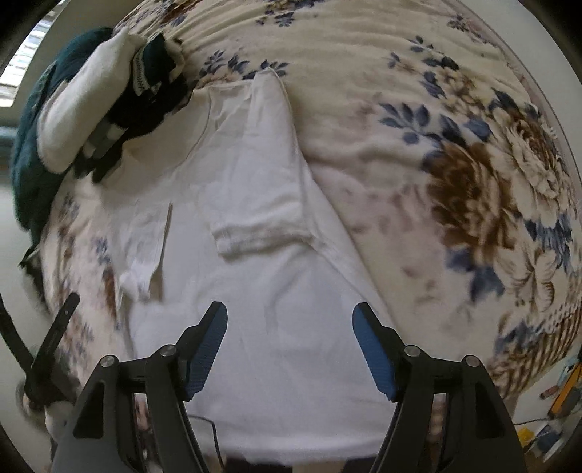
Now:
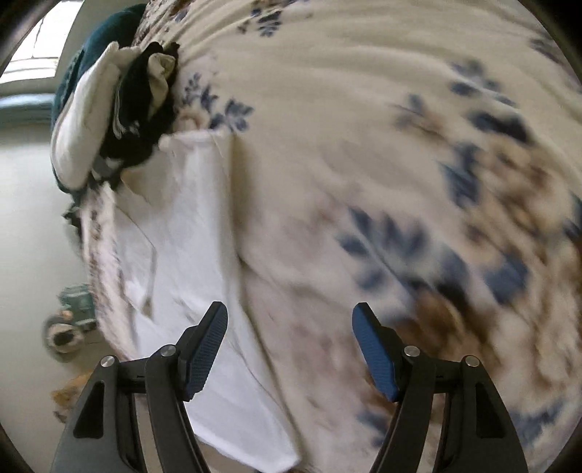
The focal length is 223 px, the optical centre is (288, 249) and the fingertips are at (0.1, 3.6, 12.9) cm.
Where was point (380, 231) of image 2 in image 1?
[404, 113]
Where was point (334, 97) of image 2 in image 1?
[347, 56]
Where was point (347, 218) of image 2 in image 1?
[381, 109]
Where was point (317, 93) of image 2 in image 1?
[334, 54]
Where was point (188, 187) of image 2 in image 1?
[233, 116]
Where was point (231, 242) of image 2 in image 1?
[297, 144]
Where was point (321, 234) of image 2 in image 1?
[367, 119]
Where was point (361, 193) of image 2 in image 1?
[385, 96]
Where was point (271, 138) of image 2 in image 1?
[310, 77]
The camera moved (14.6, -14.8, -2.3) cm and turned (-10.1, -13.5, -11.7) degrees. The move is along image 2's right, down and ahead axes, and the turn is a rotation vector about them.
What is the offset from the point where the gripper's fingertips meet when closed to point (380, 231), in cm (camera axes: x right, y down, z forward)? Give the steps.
In image 1: (404, 113)
Lens distortion: too large to triangulate
Estimated depth ≈ 16.2 cm
Right of the camera ≈ 7.1 cm
Down from the camera ≈ -1.3 cm
From the fingertips = (right, down, depth) - fingertips = (7.1, -1.3, 16.2) - (0.1, 3.6, 12.9) = (7.0, -4.9, 3.3) cm
Between the fingers? no
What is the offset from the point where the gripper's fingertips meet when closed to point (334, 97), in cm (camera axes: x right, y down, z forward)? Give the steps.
In image 1: (347, 56)
Lens distortion: too large to triangulate
Estimated depth ≈ 15.9 cm
Right of the camera ≈ 4.0 cm
Down from the camera ≈ -13.2 cm
From the fingertips = (right, down, depth) - fingertips = (4.0, -13.2, 15.9) - (0.1, 3.6, 12.9) = (3.9, -16.8, 3.0) cm
Between the fingers? no
